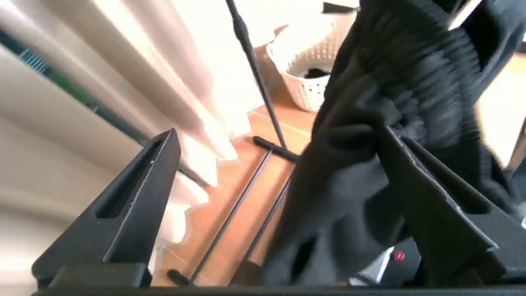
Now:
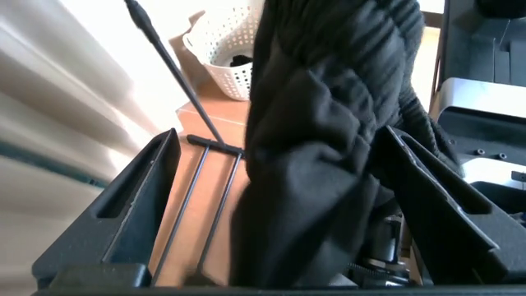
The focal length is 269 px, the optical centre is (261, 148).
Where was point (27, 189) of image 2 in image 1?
[124, 158]
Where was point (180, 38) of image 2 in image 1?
[264, 47]
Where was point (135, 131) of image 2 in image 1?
[210, 125]
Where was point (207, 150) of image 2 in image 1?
[270, 153]
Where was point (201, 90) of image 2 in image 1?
[274, 97]
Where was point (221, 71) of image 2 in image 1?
[296, 81]
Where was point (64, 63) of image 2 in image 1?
[169, 60]
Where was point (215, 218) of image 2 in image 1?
[266, 218]
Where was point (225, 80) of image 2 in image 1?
[298, 90]
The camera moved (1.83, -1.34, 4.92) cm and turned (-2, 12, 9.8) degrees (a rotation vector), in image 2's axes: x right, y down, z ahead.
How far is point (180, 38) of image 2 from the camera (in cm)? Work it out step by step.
In image 1: (264, 47)
Lens distortion: small
With the camera's turn undone = (264, 47) rotated by (2, -12, -9.8) degrees = (188, 39)
Disparity in x = 188 - 180 = 8 px, too small to triangulate
Depth by eye: about 105.8 cm
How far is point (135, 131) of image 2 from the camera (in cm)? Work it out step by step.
In image 1: (210, 125)
Lens distortion: small
With the camera's turn undone = (210, 125) rotated by (2, -12, -9.8) degrees = (144, 128)
Disparity in x = 144 - 135 = 9 px, too small to triangulate
Depth by eye: about 97.4 cm
